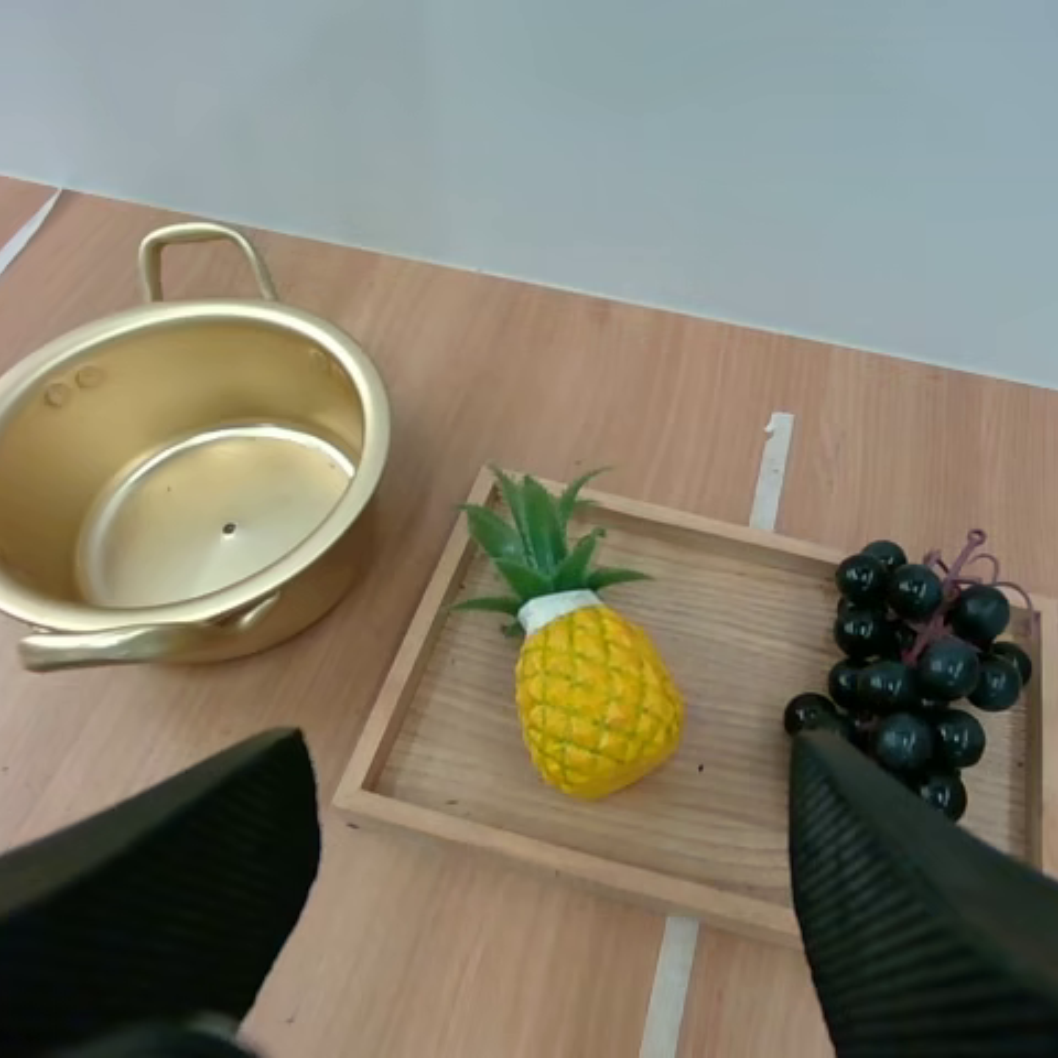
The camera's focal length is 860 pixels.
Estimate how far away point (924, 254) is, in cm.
41.3
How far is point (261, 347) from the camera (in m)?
0.381
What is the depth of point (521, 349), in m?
0.460
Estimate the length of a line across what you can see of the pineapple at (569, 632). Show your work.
True span ≈ 12.8 cm
Edge pixels: (495, 467), (635, 779)
Span in the image = √((635 − 495)² + (779 − 467)²) = 342 px
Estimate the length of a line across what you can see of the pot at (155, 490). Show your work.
True span ≈ 15.8 cm
Edge pixels: (28, 623), (336, 329)
Span in the image = √((336 − 28)² + (623 − 329)²) = 426 px
